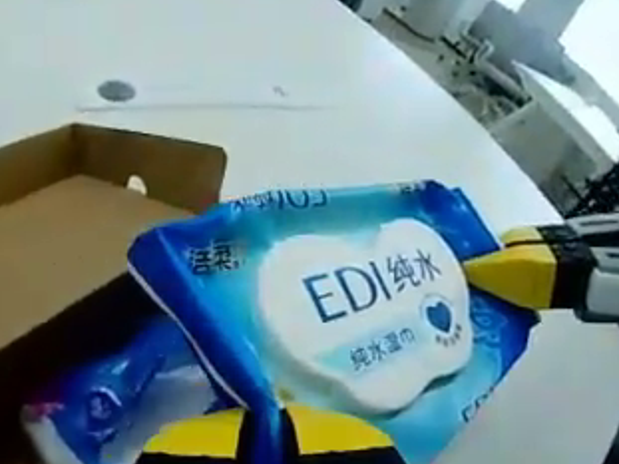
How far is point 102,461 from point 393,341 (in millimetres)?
131

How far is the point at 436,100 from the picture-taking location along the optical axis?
0.775 m

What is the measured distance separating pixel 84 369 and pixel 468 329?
0.176 metres

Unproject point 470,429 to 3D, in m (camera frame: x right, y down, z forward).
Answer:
(0.137, 0.163, 0.306)

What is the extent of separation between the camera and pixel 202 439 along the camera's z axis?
8.6 cm

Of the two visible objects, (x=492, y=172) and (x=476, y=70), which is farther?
(x=476, y=70)

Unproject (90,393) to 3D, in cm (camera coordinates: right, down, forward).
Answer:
(-9.7, 7.4, 16.2)

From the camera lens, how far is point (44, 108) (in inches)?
13.06

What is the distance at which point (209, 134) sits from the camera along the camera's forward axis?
1.333 feet

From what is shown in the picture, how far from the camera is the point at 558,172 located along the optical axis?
246.4 cm

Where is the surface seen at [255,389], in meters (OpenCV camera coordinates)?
(-0.014, 0.042, 0.107)

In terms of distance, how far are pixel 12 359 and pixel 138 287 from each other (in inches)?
2.78

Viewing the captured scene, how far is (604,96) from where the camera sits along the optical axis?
3552mm

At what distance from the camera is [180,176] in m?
0.228

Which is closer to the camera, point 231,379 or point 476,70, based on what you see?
point 231,379

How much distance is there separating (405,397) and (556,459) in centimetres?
32.6

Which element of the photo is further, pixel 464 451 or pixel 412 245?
pixel 464 451

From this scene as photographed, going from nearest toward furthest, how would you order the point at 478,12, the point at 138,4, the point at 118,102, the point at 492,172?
the point at 118,102 → the point at 138,4 → the point at 492,172 → the point at 478,12

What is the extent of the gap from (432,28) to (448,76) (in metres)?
1.000

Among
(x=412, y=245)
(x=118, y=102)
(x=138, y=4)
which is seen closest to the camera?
(x=412, y=245)

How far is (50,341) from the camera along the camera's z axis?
0.503 feet

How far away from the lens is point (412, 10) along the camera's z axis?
4.195 m

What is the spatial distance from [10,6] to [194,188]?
503mm
